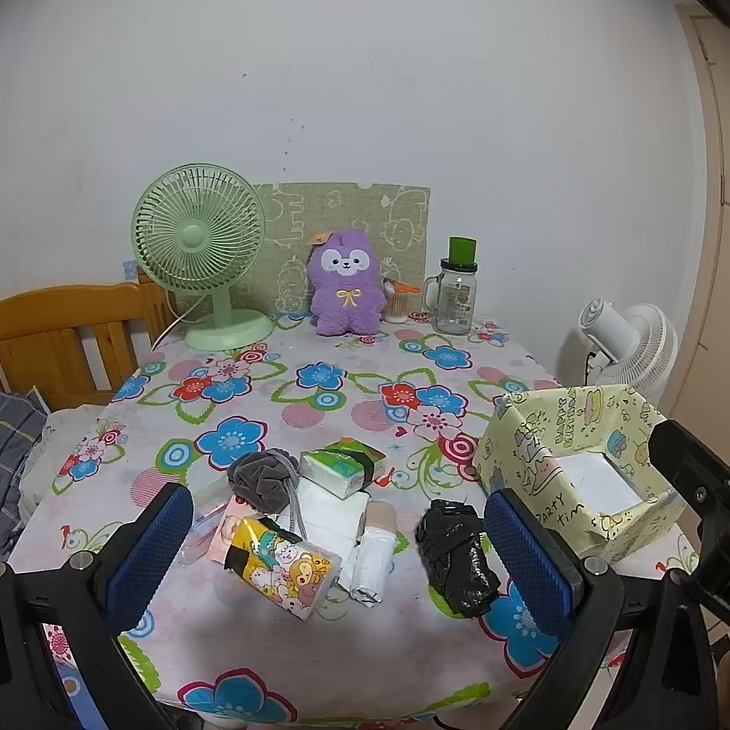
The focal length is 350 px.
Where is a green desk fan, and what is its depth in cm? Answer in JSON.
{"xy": [197, 220], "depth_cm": 44.7}
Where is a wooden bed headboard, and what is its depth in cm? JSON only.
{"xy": [57, 355], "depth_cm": 72.2}
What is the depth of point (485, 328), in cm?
69.9
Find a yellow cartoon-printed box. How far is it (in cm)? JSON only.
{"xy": [599, 409], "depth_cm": 30.7}
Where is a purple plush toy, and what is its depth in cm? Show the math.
Pixel: (348, 300)
Endpoints: (314, 287), (380, 279)
Apparent span = √((380 − 314)² + (287 − 279)²) = 66 px
Real span ≈ 12.5 cm
Depth = focal length × real span / apparent span = 350 × 12.5 / 66 = 66.3 cm
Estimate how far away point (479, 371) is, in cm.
53.2
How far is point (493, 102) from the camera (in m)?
0.533
